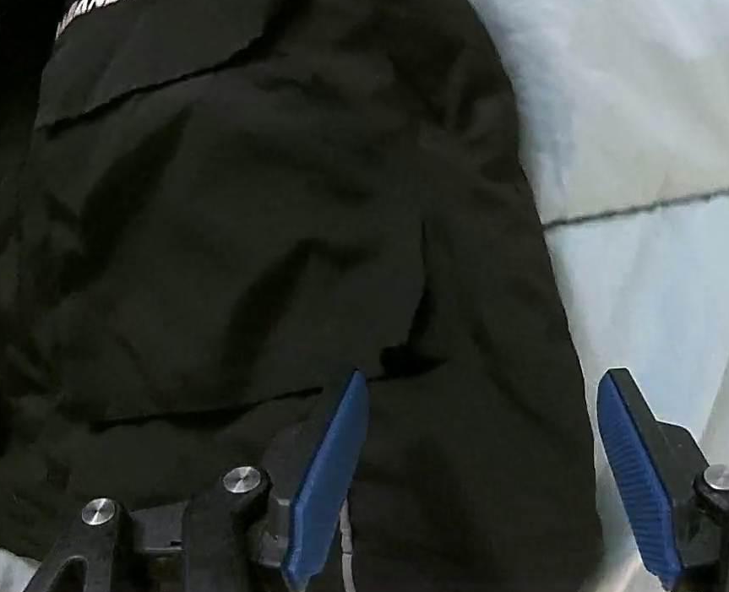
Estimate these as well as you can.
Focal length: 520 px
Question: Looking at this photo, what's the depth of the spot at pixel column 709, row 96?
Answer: 148 millimetres

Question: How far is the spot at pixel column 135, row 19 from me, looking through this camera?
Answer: 199 millimetres

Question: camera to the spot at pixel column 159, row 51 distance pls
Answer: 193 millimetres

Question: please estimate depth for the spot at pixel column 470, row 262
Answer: 165 millimetres

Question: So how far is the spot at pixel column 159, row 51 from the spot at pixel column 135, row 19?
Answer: 30 millimetres

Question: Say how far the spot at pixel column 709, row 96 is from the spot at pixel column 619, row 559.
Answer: 172 millimetres

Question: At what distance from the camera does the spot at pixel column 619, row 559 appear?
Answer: 144 millimetres

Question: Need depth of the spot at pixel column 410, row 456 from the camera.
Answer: 165 millimetres

